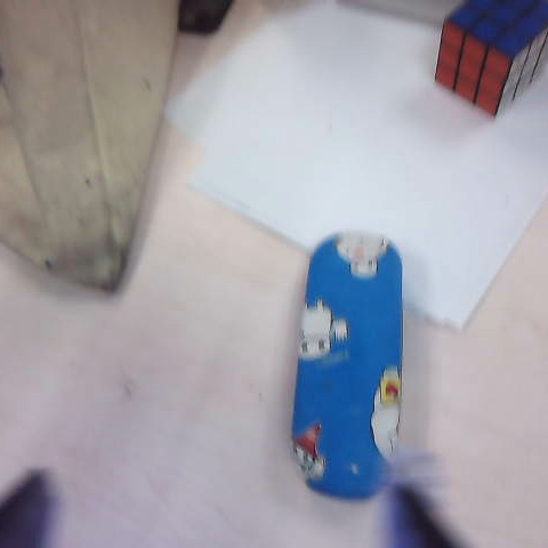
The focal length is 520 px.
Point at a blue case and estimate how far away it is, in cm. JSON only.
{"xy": [348, 364], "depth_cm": 30.1}
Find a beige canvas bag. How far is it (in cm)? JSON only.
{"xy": [26, 126], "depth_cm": 36.8}
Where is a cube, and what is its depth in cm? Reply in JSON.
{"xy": [496, 42], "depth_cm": 34.5}
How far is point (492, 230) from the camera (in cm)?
35.5
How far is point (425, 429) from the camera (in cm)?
31.1
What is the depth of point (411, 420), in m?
0.315
